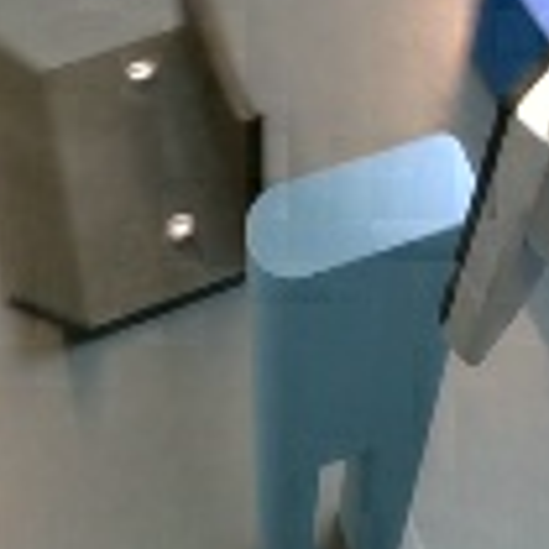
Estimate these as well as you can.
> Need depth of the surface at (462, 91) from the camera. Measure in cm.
approx. 40.5 centimeters
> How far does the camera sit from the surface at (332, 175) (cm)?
approx. 18.5 centimeters
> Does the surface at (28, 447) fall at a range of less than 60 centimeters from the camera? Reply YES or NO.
YES
